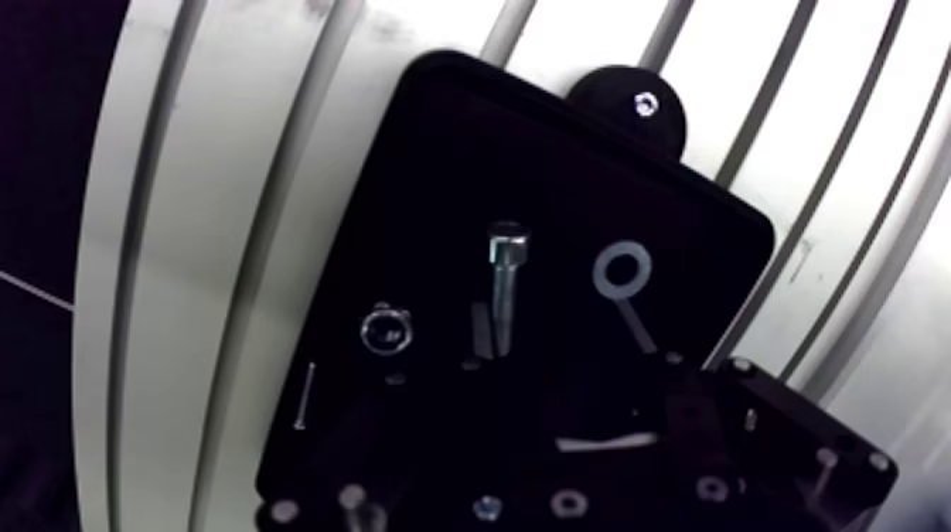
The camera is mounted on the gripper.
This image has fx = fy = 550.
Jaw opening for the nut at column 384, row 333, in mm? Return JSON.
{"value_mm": 18}

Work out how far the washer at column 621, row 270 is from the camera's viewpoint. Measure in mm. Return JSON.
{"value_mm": 193}

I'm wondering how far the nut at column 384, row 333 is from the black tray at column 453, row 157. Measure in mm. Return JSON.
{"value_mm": 66}

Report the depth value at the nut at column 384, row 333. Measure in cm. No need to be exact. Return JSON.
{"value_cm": 19}

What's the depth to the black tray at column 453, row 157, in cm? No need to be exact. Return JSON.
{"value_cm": 17}

